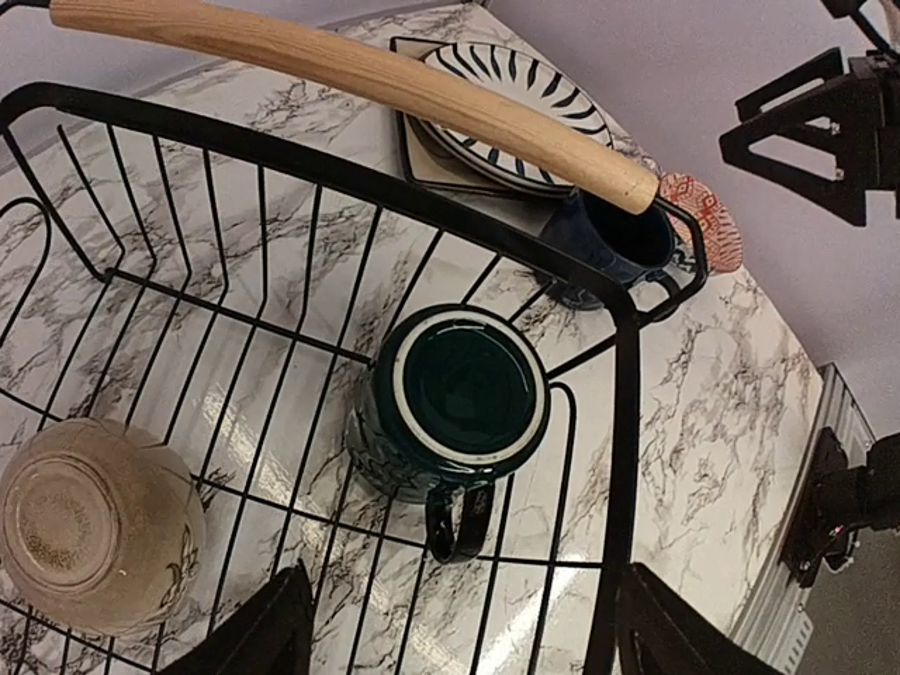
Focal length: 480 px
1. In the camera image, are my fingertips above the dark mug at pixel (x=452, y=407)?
no
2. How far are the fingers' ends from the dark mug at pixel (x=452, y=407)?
0.108 m
